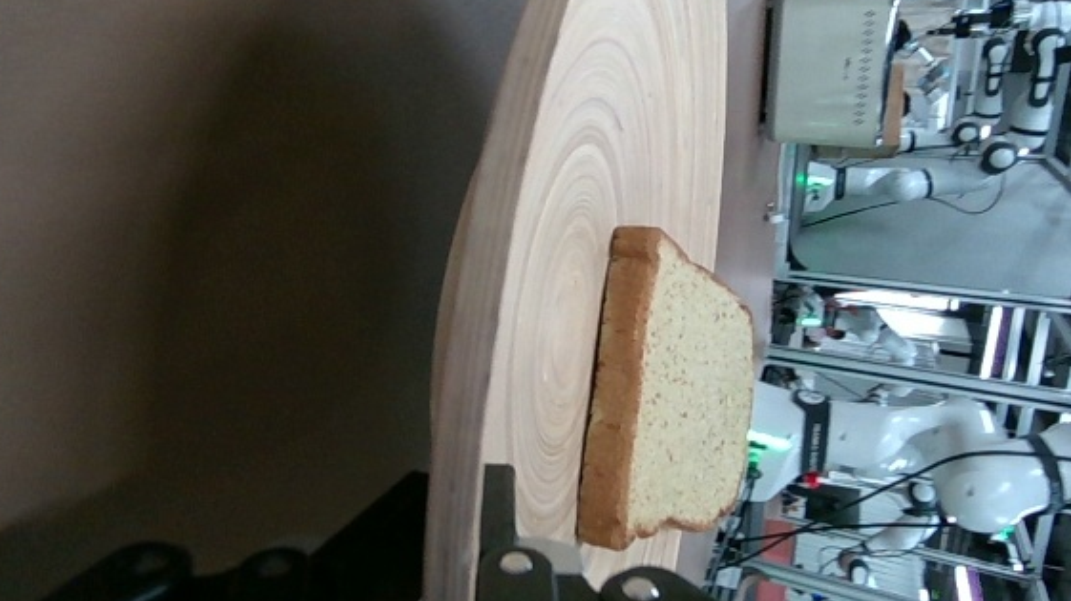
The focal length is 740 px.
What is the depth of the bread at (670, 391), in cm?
25.3
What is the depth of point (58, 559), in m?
0.132
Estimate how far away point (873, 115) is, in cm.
109.8
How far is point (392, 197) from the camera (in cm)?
22.3
